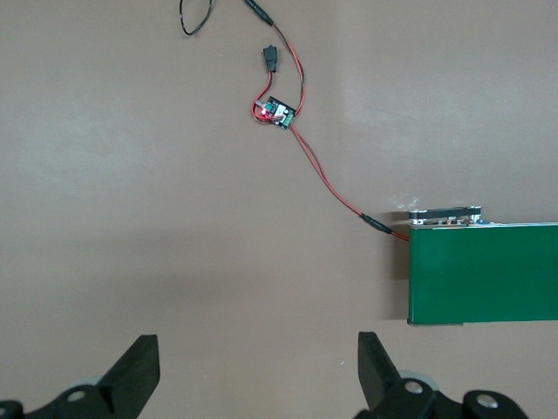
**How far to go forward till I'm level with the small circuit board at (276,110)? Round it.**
40 cm

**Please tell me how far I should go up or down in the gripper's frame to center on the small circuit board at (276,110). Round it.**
19 cm up

